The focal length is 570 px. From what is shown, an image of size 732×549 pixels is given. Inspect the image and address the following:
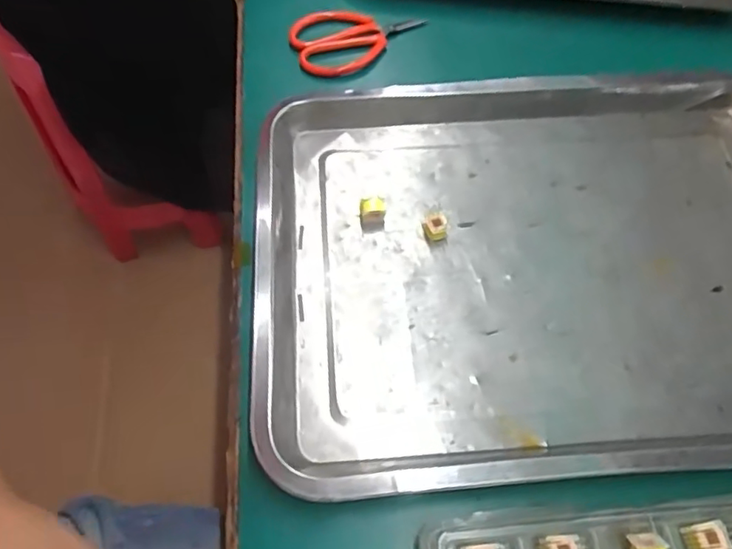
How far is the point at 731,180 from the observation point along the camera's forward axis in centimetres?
40.6

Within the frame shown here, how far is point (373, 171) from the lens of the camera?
41.3 cm

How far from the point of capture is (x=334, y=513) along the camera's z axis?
31.2 cm

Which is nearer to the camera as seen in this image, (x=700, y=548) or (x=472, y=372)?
(x=700, y=548)

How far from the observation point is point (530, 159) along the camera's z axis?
0.41 m

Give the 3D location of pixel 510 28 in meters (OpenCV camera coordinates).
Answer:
(0.127, -0.216, 0.497)

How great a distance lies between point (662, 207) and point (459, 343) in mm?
182

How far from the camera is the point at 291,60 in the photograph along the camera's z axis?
467 millimetres

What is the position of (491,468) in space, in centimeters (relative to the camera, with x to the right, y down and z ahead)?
(6.4, 9.8, 28.7)

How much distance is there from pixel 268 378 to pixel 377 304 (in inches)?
3.39

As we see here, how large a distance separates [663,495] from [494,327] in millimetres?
127

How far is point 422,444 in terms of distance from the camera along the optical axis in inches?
12.29

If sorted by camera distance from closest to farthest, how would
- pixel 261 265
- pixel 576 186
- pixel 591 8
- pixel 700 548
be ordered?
1. pixel 700 548
2. pixel 261 265
3. pixel 576 186
4. pixel 591 8

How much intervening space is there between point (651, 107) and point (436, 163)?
0.17 metres

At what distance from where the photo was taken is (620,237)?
38.9cm

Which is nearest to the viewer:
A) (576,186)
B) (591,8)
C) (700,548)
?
(700,548)

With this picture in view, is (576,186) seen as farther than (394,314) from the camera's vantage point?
Yes

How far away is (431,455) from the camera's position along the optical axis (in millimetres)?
308

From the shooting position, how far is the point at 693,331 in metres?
0.35

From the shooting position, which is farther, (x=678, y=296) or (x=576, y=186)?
(x=576, y=186)

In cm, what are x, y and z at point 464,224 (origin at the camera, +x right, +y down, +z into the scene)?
(6.8, -3.5, 39.3)

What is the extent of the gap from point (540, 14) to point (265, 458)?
0.43 m

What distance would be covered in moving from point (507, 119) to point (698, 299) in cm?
18.4
